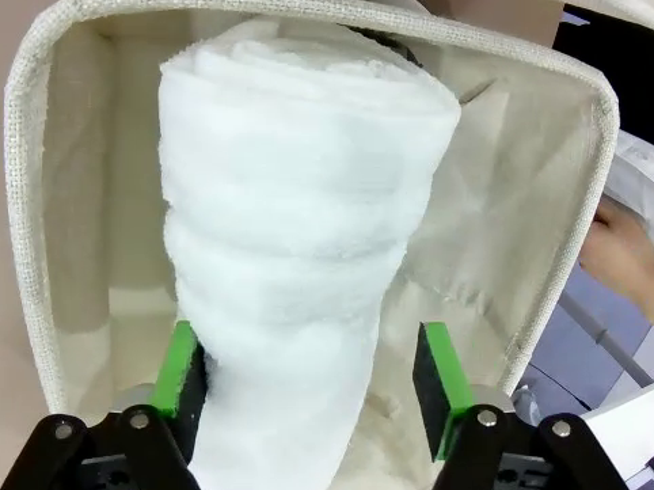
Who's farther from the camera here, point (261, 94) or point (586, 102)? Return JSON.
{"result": "point (586, 102)"}
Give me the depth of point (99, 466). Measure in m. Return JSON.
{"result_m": 0.090}
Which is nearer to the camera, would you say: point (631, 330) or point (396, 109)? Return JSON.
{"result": "point (396, 109)"}
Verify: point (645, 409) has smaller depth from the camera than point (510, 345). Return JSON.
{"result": false}
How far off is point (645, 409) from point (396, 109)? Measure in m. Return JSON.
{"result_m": 1.049}
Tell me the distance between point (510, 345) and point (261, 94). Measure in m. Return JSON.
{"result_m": 0.203}
